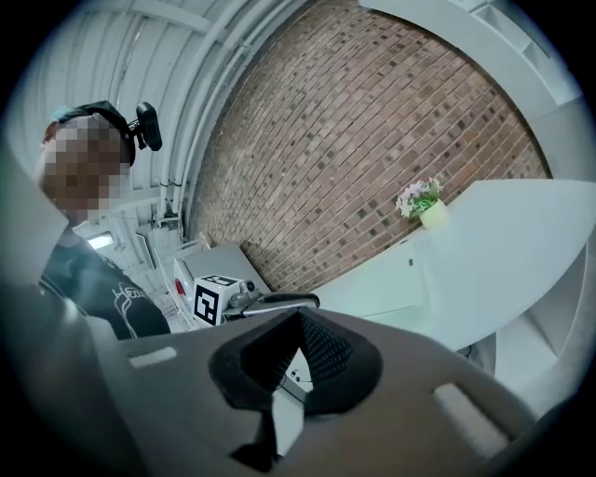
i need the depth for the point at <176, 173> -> 121.0 centimetres.
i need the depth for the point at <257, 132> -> 87.7 centimetres.
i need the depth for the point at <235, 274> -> 107.2 centimetres.
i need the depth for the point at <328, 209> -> 79.8 centimetres.
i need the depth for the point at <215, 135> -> 111.8 centimetres.
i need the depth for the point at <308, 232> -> 91.0 centimetres.
